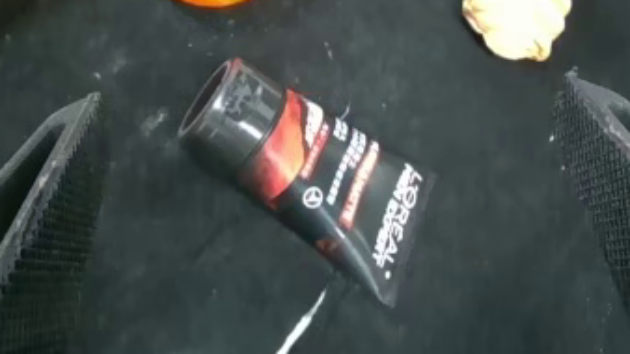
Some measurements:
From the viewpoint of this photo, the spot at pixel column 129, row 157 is 27.7 cm away.
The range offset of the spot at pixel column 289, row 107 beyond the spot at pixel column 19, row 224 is 18.5 cm.
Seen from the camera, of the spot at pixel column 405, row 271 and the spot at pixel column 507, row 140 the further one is the spot at pixel column 507, row 140.
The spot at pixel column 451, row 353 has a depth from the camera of 30.1 cm.
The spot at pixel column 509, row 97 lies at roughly 36.3 cm from the camera.
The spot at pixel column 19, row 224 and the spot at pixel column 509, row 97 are 32.8 cm apart.
